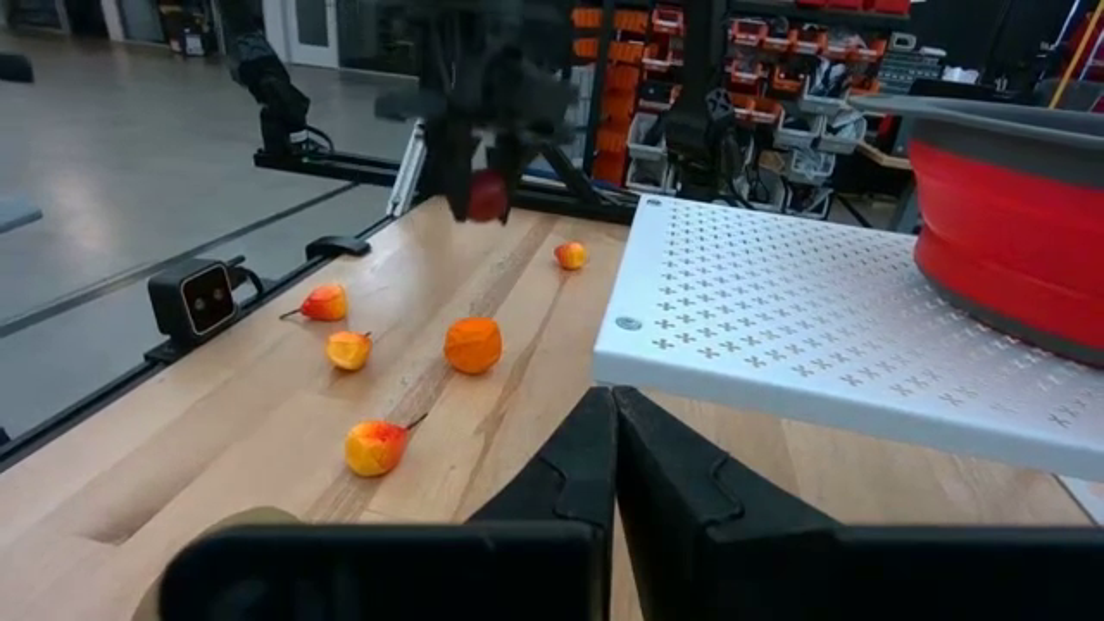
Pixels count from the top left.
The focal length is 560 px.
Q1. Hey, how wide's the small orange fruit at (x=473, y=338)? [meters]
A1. 0.040 meters

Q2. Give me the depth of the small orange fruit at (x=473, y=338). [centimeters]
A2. 39.4 centimeters

